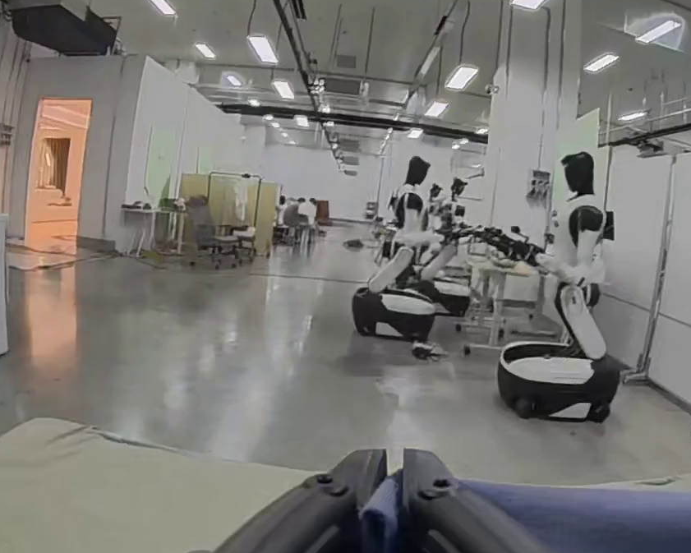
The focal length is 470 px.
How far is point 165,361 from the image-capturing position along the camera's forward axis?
291.1cm

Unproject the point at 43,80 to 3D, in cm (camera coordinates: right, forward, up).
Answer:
(-504.7, 622.9, 310.9)

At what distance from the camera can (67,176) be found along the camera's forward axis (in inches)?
265.29

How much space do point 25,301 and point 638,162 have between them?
557.5 cm

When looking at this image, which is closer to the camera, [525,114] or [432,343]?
[432,343]

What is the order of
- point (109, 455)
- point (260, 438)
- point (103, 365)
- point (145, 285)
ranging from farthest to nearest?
1. point (145, 285)
2. point (103, 365)
3. point (260, 438)
4. point (109, 455)

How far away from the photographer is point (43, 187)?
671.8 centimetres

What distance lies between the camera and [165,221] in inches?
289.80

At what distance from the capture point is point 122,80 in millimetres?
6331

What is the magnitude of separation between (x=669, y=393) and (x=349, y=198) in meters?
6.156

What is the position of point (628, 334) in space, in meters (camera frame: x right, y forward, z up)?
(2.320, 3.353, -0.508)

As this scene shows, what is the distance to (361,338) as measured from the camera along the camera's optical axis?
13.050 ft

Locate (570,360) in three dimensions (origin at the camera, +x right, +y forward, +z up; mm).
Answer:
(1299, 2476, -503)

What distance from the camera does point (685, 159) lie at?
2.718 m

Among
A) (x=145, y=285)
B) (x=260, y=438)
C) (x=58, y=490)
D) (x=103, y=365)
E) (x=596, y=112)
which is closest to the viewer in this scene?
(x=58, y=490)

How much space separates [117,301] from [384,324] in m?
2.579

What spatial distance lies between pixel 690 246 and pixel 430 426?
2204 millimetres

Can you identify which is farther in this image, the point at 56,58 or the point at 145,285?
the point at 56,58

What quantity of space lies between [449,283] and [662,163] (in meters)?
2.763

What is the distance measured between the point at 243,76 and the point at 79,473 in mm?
8394

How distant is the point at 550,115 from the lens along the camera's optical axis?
5658mm

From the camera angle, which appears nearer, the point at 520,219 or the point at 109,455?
the point at 109,455

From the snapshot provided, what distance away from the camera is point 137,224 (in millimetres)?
6939
